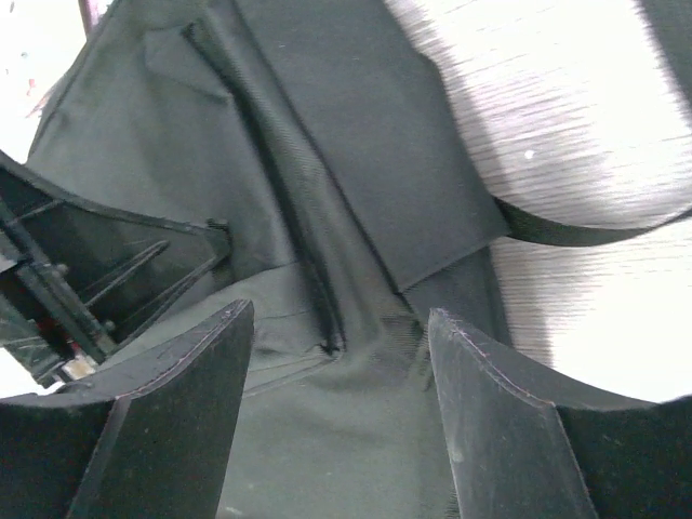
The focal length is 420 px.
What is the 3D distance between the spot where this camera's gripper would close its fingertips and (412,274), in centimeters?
3.7

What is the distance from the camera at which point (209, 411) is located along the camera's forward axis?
101 millimetres

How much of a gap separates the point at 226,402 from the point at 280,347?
0.245ft

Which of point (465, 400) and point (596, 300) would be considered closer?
point (465, 400)

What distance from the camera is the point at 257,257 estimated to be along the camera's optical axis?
21.1 centimetres

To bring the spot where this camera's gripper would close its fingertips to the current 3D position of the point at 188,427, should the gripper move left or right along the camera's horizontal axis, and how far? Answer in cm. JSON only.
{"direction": "left", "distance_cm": 3.1}

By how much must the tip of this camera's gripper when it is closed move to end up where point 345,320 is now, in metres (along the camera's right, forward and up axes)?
(0.002, 0.038, -0.009)

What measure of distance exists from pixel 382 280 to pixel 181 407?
0.341ft

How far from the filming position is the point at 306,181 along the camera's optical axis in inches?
7.37

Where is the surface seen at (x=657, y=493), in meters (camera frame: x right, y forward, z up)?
(0.033, 0.045, -0.025)

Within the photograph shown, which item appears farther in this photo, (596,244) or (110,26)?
(110,26)

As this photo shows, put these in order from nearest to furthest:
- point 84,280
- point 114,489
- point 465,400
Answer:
point 114,489
point 465,400
point 84,280

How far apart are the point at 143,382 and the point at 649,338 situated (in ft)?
0.650

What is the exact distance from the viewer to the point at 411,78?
18.6cm

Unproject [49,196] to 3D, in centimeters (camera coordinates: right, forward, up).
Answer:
(-11.0, 15.5, 2.3)

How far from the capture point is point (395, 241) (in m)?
0.171

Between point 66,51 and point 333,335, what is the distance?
1.542ft

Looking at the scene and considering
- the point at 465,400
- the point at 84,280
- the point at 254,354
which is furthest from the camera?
the point at 254,354

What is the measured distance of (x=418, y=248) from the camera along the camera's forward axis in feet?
0.557

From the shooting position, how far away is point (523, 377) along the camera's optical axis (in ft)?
0.265

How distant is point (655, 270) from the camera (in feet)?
0.579

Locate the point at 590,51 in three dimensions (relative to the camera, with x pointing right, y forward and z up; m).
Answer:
(0.104, 0.180, 0.089)

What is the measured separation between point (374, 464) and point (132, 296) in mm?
142

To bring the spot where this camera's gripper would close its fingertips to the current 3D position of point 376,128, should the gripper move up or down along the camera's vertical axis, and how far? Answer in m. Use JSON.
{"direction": "up", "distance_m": 0.073}

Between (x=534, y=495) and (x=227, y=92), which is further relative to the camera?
(x=227, y=92)

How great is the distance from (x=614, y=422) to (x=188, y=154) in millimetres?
220

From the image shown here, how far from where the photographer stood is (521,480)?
2.78 inches
